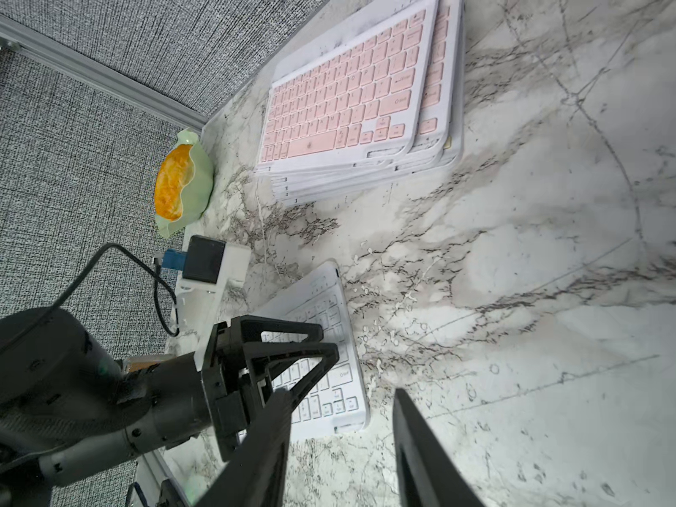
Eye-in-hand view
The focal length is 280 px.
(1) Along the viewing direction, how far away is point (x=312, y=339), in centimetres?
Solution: It's roughly 28.8 cm from the lens.
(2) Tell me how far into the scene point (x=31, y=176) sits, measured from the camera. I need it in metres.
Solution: I'd say 0.594 m.
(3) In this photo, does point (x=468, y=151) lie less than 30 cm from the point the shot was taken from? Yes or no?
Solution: yes
